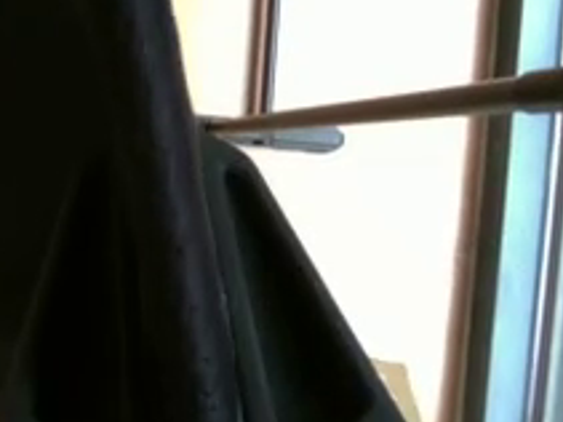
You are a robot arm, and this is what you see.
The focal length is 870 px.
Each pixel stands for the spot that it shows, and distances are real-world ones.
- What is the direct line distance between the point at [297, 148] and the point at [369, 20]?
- 0.22 m.
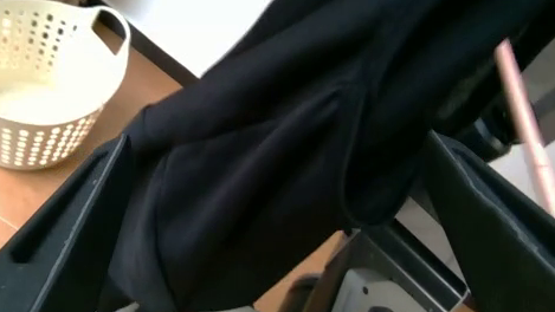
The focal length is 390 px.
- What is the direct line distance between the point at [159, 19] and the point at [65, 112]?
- 0.57 m.
